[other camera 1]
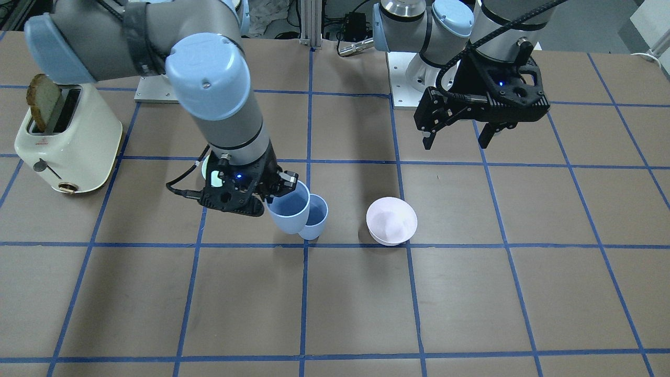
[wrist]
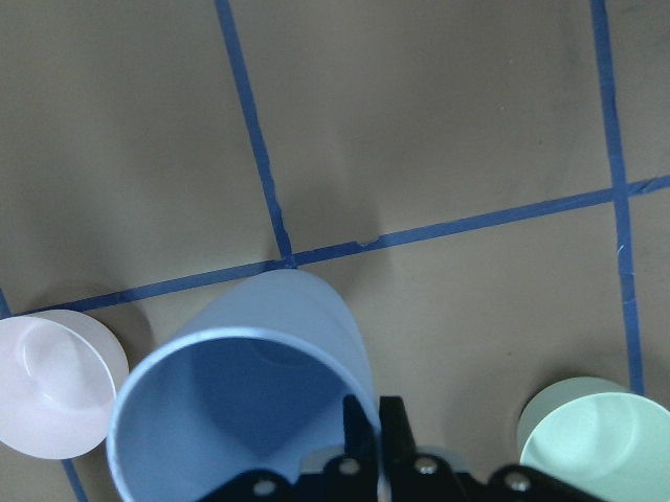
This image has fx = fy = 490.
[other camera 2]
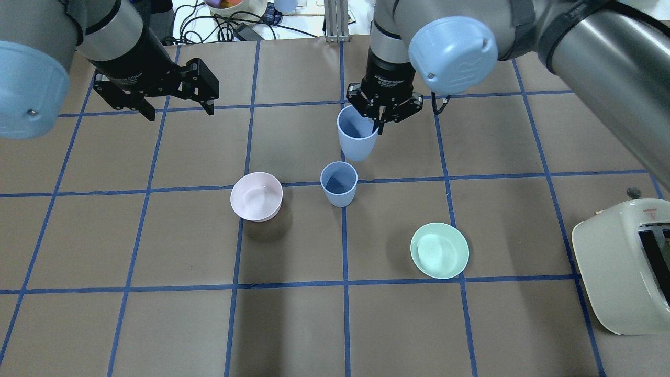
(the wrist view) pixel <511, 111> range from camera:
333 millimeters
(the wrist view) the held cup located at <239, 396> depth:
208 millimeters
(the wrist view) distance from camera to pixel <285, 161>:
350 millimeters
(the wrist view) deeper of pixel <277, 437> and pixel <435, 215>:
pixel <435, 215>
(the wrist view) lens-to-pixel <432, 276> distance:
366 millimeters
